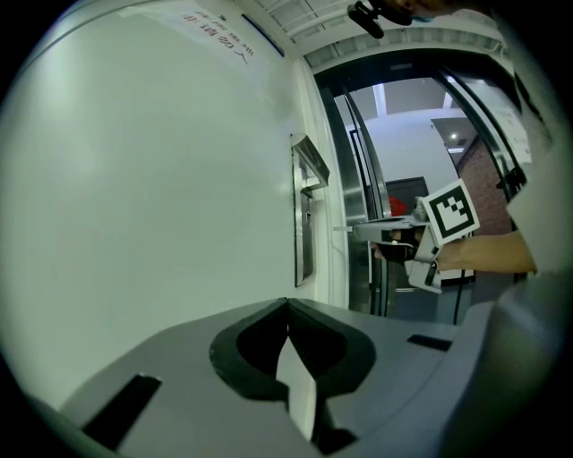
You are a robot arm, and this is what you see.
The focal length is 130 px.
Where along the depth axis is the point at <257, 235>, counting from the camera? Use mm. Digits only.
171
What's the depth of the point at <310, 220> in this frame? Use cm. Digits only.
27.3
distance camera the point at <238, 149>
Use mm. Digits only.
155
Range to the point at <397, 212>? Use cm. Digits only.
238.3
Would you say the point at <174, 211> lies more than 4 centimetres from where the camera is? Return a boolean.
True
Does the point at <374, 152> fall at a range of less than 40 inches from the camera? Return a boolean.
True
